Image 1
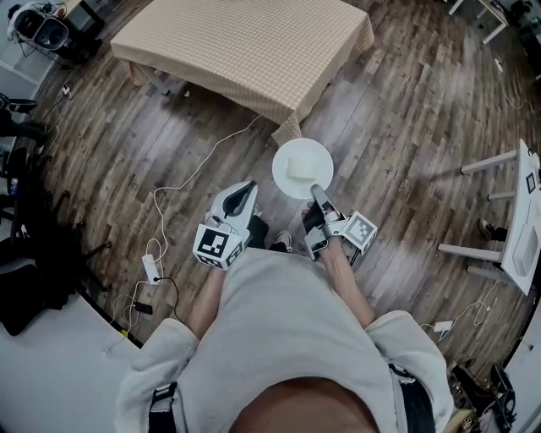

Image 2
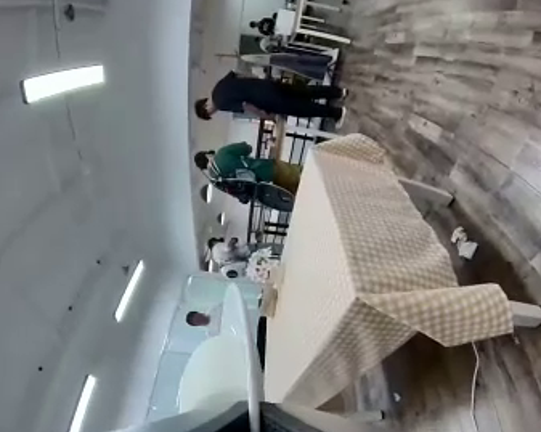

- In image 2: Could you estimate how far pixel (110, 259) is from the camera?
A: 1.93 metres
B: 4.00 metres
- B
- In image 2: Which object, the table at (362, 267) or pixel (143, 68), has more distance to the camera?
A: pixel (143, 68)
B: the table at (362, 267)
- A
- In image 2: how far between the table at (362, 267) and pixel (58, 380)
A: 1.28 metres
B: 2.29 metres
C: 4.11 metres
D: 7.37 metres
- C
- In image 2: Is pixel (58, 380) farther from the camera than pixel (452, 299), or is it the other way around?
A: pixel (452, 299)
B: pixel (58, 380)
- B
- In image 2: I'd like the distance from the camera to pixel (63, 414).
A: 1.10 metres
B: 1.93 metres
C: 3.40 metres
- B
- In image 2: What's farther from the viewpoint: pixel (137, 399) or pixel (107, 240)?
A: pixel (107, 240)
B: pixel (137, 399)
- A
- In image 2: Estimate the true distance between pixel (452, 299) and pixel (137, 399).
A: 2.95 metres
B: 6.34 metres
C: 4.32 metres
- C
